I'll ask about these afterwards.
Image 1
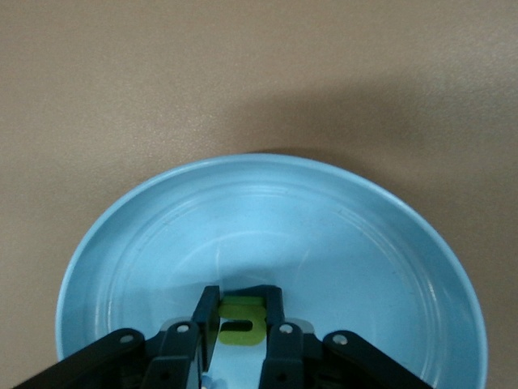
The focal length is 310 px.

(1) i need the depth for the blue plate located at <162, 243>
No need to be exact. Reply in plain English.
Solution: I'd say 6 in.
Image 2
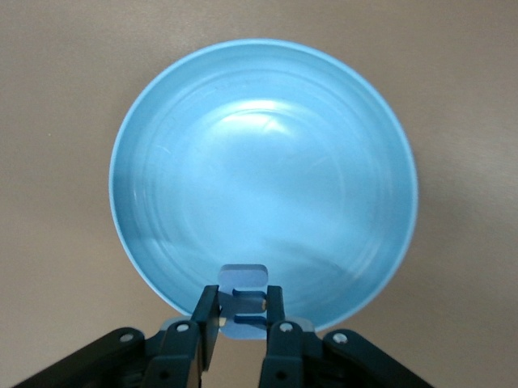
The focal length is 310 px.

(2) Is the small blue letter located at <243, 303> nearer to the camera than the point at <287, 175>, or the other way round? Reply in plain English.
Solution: The small blue letter located at <243, 303> is the nearer one.
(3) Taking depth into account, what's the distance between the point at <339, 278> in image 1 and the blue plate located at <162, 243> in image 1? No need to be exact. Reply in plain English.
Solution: Close to 4 in.
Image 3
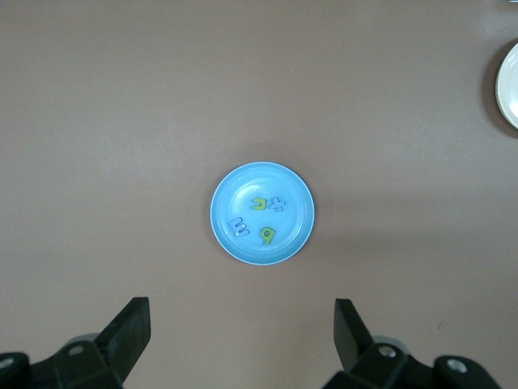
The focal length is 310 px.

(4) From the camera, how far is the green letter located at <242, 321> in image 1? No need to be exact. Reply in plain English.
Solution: Its depth is about 6 in.
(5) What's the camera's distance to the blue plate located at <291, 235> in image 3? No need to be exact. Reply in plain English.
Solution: Approximately 25 in.
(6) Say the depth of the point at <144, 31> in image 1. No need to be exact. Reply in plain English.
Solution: It's 6 in away.
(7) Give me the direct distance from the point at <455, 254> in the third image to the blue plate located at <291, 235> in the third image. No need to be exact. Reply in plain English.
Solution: Around 13 in.
